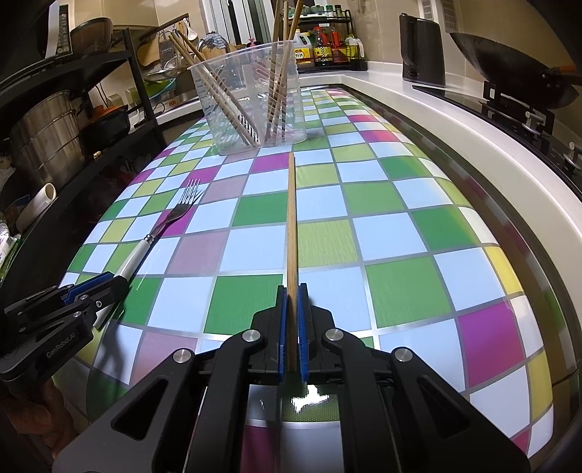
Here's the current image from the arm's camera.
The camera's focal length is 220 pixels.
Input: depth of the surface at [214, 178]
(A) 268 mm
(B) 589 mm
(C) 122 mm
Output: A
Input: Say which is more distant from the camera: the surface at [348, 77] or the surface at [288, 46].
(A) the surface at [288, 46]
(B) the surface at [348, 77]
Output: B
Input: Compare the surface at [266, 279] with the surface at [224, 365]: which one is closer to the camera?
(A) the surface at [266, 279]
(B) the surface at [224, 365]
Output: B
